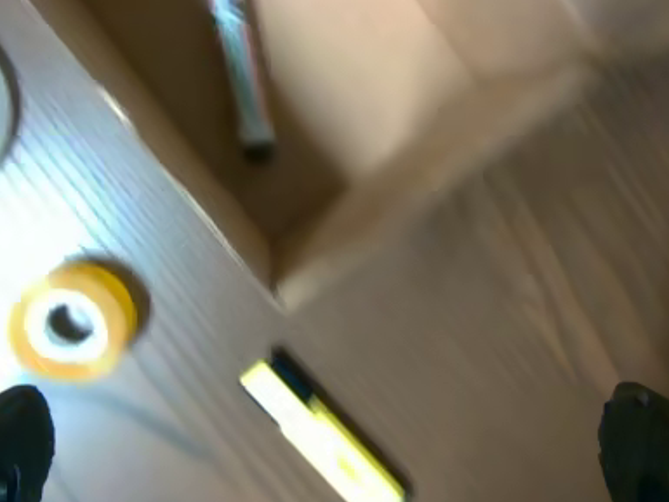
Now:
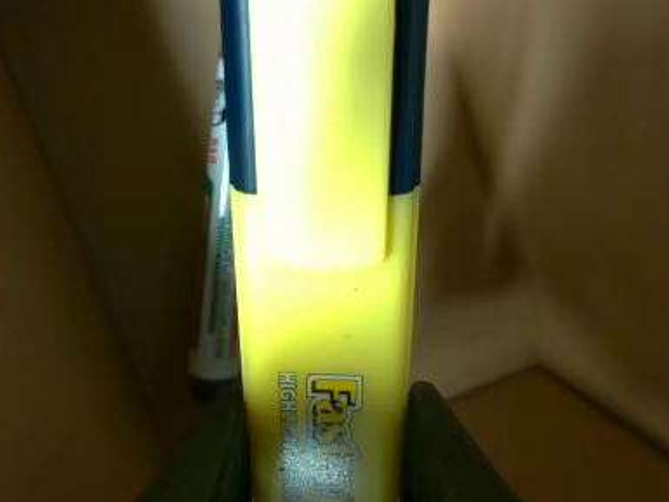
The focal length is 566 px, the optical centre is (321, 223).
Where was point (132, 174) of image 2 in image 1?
[170, 35]
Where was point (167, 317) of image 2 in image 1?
[220, 121]
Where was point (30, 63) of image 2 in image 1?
out of view
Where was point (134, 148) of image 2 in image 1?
[165, 18]
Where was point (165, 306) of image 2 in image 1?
[216, 114]
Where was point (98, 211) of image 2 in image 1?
[157, 65]
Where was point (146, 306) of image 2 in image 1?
[205, 118]
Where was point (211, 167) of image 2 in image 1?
[213, 11]
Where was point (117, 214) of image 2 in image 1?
[168, 63]
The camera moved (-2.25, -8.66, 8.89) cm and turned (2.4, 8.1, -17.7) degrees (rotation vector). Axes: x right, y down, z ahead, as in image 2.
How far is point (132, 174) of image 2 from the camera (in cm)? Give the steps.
Match in image 1: (170, 35)
Lens distortion: small
With the camera's turn undone = (170, 35) rotated by (-2.4, -8.1, 17.7) degrees = (149, 3)
Disparity in y = 3 - 174 = -171 px
Pixels from centre = 3 - 223 = -220 px
Depth = (focal length * move down - pixels from centre * move ahead) / disparity = (566 * (-8.66) - (-220) * 8.89) / (-171) = (-4901.56 - (-1955.8)) / (-171) = -2945.76 / (-171) = 17.2 cm
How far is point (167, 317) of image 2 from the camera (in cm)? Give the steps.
Match in image 1: (220, 121)
Lens distortion: small
With the camera's turn undone = (220, 121) rotated by (-2.4, -8.1, 17.7) degrees = (171, 103)
Disparity in y = 103 - 317 = -214 px
Pixels from centre = 103 - 223 = -120 px
Depth = (focal length * move down - pixels from centre * move ahead) / disparity = (566 * (-8.66) - (-120) * 8.89) / (-214) = (-4901.56 - (-1066.8)) / (-214) = -3834.76 / (-214) = 17.9 cm
